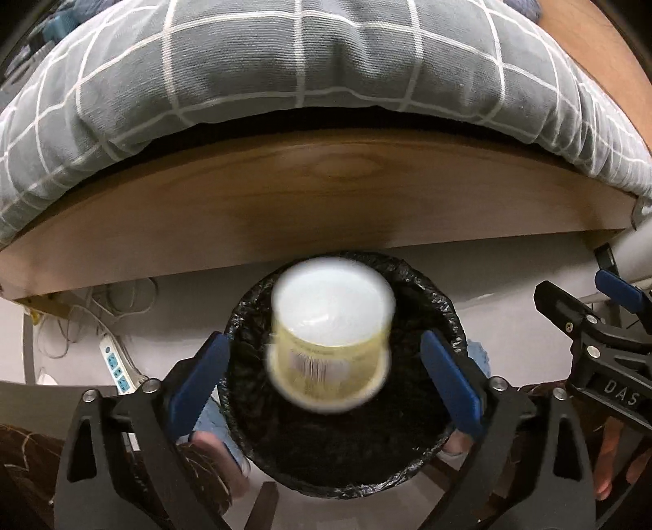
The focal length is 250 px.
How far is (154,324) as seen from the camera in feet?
1.589

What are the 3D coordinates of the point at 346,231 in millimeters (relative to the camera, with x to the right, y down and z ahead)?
(23, -36, 242)

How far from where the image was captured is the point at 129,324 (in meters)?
0.477

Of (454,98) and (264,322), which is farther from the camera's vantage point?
(264,322)

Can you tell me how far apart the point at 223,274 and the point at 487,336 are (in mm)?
650

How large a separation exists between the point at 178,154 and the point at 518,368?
794 millimetres

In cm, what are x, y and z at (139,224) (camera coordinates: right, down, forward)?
(-15.2, -3.6, 16.4)

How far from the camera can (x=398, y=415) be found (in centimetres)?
30.1

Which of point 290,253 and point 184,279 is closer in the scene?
point 290,253

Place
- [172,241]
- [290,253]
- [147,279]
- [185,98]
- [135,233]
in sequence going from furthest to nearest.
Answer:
[147,279] > [290,253] > [172,241] > [135,233] > [185,98]

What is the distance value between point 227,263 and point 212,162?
16.4cm

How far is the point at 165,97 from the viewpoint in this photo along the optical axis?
6.5cm

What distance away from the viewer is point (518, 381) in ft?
1.562

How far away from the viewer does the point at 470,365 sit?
7.9cm

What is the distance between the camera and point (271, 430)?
0.258 metres

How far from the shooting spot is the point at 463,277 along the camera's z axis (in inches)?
21.96

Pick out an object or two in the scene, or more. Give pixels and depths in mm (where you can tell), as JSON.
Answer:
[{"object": "black-bagged bin", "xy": [444, 310], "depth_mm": 263}, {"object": "blurred yellow tub", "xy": [330, 334]}]

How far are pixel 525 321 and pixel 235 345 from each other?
72.4cm
